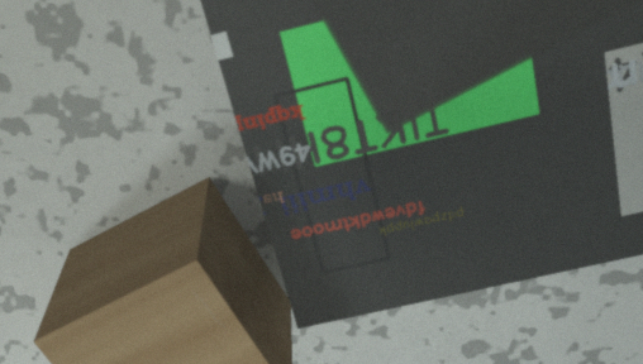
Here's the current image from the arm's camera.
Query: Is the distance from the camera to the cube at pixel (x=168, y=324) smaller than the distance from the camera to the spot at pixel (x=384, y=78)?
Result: no
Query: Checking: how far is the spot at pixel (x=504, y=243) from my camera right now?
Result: I'd estimate 19.2 centimeters.
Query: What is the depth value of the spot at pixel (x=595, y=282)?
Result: Roughly 22.1 centimeters from the viewpoint.
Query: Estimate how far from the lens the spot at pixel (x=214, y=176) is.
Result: 20.5 centimeters from the camera.
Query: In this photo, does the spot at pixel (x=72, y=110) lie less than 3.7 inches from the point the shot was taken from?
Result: no
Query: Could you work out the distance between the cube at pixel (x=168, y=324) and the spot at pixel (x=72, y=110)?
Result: 5.1 centimeters or so.
